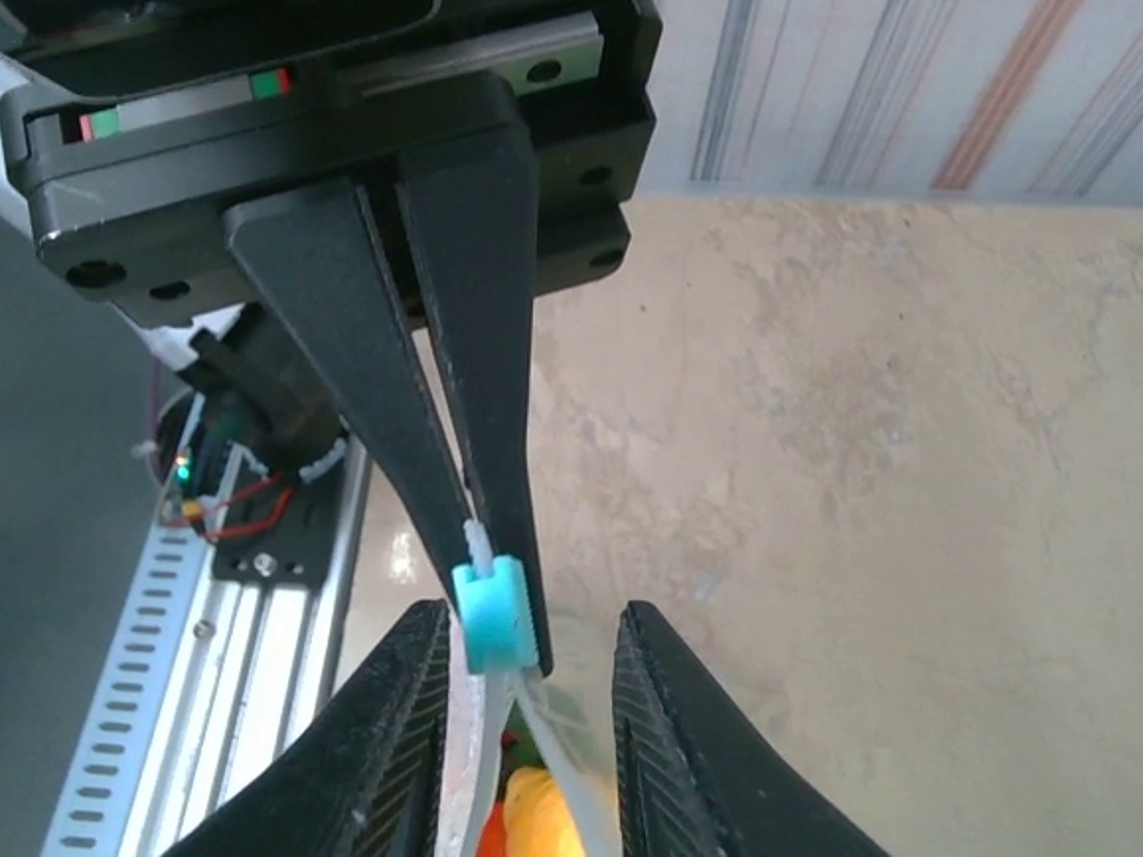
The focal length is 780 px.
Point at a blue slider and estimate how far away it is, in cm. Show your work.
Location: (492, 623)
Endpoints: (487, 571), (504, 671)
Apparent size = √((504 - 487)² + (671 - 571)²) = 101 px
Physical size ≈ 1.3 cm
Distance = focal length × physical size / apparent size = 780 × 1.3 / 101 = 10.0 cm
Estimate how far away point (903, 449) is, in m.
0.519
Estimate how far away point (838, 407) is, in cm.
53.7
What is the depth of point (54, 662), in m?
0.454
